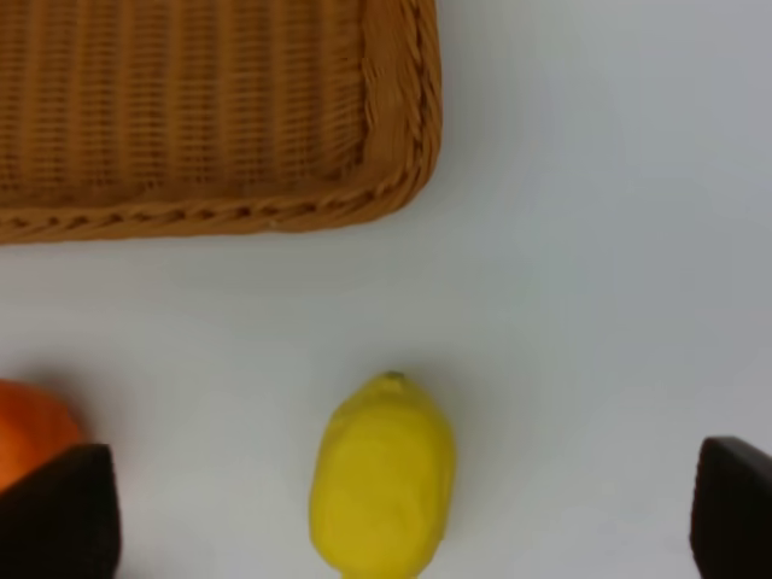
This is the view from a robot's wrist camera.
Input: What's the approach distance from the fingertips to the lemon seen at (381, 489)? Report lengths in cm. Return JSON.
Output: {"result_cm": 13.1}
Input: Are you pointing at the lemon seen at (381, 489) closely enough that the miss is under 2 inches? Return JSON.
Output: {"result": false}
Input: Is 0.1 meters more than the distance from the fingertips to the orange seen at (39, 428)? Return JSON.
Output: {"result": false}
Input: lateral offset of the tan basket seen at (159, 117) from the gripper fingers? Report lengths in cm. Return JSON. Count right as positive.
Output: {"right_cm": -11.2}
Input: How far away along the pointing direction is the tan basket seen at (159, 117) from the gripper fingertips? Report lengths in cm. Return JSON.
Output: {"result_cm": 26.0}
